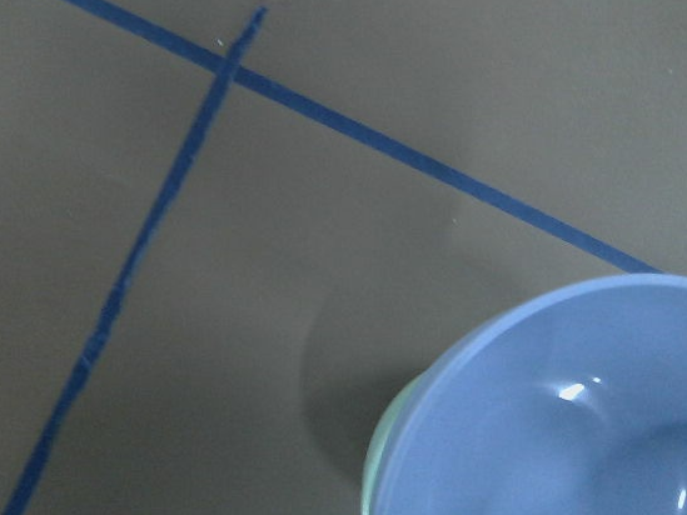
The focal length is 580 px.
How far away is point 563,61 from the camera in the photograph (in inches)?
14.08

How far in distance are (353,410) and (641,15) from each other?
302 mm

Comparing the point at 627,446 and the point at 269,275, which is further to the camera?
the point at 269,275

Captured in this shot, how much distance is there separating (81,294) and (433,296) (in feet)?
0.656

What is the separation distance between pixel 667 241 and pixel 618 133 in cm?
7.6

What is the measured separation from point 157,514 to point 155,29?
270 millimetres

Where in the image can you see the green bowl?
[374,454]

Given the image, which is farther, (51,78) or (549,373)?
(51,78)

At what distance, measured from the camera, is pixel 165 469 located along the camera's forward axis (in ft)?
1.073

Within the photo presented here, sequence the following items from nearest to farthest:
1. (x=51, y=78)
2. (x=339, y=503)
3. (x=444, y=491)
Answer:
(x=444, y=491) < (x=51, y=78) < (x=339, y=503)

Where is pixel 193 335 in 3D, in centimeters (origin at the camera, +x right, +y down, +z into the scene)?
(-8.5, 4.4, 32.8)

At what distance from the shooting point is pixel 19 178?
0.311 metres

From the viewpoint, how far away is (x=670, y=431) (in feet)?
0.712

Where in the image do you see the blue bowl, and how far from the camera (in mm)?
[582,423], 223 mm

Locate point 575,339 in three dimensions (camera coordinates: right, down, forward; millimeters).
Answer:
(82, 29, 209)

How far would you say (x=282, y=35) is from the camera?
33.0 centimetres

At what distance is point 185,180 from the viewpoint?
12.78 inches

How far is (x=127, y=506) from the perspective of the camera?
1.058ft

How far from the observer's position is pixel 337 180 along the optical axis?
0.338 metres
